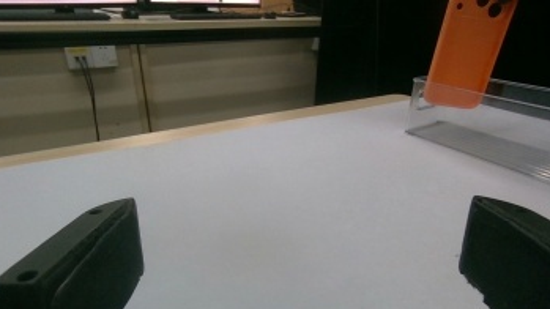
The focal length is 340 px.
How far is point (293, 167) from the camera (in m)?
0.374
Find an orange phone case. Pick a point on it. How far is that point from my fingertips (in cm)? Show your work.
Where the fingertips would meet: at (296, 212), depth ≈ 11.4 cm
Orange phone case: at (476, 22), depth ≈ 41.5 cm
Ahead = object depth − fingertip depth = 41.5 − 11.4 = 30.1 cm
Right of the fingertips ≈ 24.7 cm
Down from the fingertips ≈ -21.2 cm
Total distance = √(ahead² + right² + down²) = √(30.1² + 24.7² + (-21.2)²) = 44.3 cm
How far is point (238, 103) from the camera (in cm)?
173.7
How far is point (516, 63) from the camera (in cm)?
101.3
